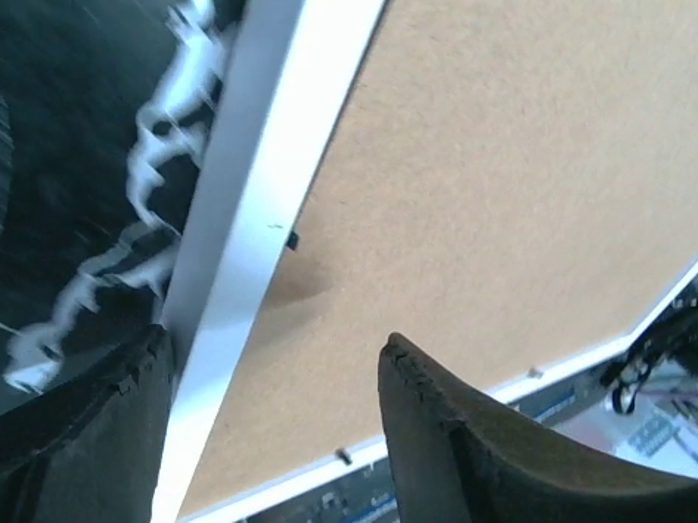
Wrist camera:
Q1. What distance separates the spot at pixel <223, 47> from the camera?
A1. 10.9 centimetres

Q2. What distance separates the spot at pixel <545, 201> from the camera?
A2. 21.0 centimetres

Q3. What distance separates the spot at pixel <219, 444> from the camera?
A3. 19.0 centimetres

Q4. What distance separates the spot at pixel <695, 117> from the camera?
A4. 23.9 centimetres

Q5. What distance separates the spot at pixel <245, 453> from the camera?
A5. 20.6 centimetres

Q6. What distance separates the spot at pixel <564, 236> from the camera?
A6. 24.2 centimetres

